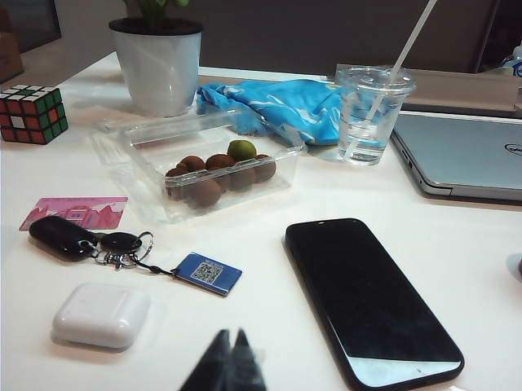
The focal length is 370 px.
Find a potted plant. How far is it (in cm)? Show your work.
Position in the image: (159, 61)
Opposite edges: (117, 58), (199, 58)
Apparent size = 199 - 117 = 82 px
Actual size ~ 11.5 cm
Depth = focal length * actual size / apparent size = 370 * 11.5 / 82 = 51.9 cm
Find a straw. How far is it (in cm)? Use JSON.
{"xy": [371, 114], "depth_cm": 44.8}
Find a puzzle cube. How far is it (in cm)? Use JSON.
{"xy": [32, 112], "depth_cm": 45.6}
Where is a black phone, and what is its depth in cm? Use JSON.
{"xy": [371, 297], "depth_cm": 28.2}
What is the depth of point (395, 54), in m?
0.75
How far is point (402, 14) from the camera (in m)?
0.71
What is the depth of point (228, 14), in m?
0.73
